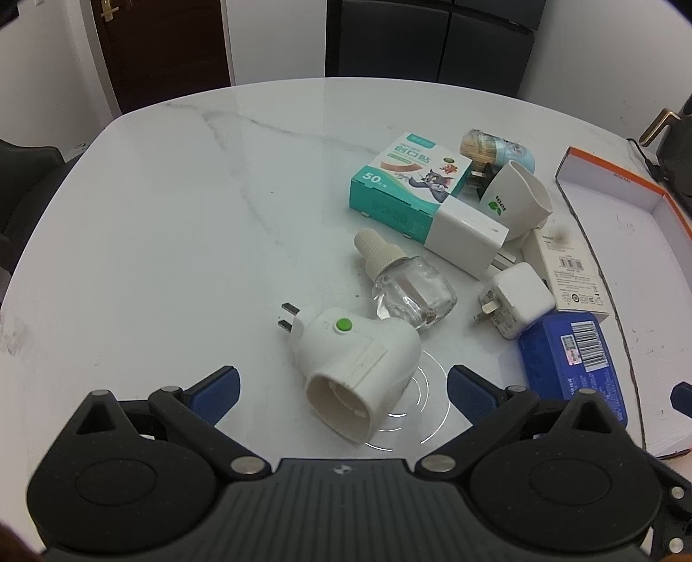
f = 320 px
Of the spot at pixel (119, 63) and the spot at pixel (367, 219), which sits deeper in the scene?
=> The spot at pixel (119, 63).
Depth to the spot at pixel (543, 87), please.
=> 98.5 cm.
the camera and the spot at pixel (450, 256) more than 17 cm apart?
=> Yes.
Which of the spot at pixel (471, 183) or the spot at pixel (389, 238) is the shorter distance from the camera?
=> The spot at pixel (389, 238).
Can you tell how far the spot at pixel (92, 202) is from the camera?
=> 25.7 cm.
